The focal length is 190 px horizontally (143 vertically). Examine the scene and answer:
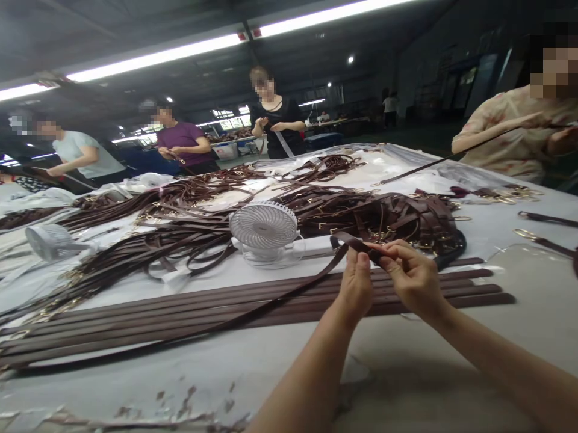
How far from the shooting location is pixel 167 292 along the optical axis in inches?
20.24

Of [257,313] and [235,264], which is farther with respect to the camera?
[235,264]

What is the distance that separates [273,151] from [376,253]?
73.89 inches

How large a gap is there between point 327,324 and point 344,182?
0.847 meters

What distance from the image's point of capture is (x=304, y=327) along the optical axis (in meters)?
0.331

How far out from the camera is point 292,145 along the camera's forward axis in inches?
71.70

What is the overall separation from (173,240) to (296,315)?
1.760 ft

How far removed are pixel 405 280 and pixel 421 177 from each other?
78.4 centimetres

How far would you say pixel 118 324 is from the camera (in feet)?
1.477

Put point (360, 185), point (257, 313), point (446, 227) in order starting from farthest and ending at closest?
point (360, 185) → point (446, 227) → point (257, 313)

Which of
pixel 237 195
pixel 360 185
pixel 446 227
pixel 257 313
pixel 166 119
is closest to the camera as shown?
pixel 257 313

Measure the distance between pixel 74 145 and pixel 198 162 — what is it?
47.75 inches

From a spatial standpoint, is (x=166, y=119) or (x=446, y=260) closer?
(x=446, y=260)

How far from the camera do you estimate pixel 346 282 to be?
0.878ft

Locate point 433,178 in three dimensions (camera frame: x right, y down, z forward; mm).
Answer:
(603, -213, 749)

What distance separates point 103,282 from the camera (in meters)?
0.616

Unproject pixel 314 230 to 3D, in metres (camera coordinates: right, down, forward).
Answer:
(0.077, 0.054, 0.554)

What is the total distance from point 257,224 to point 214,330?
0.283 m

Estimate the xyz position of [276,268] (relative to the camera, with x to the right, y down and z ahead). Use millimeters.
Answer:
(-31, 183, 503)

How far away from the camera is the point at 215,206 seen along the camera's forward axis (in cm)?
100.3

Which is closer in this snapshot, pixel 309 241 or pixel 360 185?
pixel 309 241

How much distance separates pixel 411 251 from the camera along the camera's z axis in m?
0.257

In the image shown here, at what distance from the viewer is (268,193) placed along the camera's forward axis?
105.1 cm
